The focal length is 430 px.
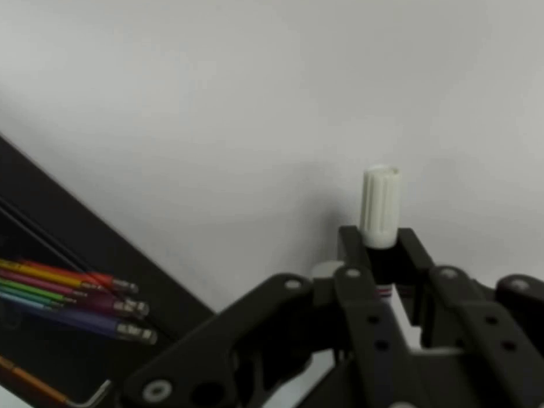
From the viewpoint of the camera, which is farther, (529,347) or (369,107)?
(369,107)

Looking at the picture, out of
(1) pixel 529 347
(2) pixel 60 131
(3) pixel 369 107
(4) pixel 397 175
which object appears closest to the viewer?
(1) pixel 529 347

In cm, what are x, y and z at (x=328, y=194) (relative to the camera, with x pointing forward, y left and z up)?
(19.6, -2.6, 0.4)

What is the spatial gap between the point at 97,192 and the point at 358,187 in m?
0.125

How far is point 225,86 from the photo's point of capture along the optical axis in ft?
0.601

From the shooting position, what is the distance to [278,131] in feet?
0.615

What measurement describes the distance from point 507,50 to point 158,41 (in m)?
0.140

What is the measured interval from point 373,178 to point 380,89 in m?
0.043

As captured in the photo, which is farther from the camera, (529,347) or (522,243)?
(522,243)

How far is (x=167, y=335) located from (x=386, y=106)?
142mm

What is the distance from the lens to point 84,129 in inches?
7.89

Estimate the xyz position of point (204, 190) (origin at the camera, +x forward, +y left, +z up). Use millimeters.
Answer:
(204, 31, 6)

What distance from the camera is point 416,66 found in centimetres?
16.8

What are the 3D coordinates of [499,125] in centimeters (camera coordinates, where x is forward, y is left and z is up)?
(17.2, -9.5, 3.3)

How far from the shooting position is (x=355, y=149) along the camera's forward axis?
185 millimetres

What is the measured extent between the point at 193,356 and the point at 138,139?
0.130m

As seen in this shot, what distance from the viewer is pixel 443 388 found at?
0.273ft

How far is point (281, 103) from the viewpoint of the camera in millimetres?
182

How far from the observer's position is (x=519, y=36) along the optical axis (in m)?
0.158

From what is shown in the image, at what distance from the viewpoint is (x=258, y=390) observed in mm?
106

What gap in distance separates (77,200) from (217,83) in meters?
0.091

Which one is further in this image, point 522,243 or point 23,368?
point 23,368

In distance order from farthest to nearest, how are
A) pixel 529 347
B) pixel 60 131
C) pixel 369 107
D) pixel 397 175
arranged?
pixel 60 131 > pixel 369 107 > pixel 397 175 > pixel 529 347
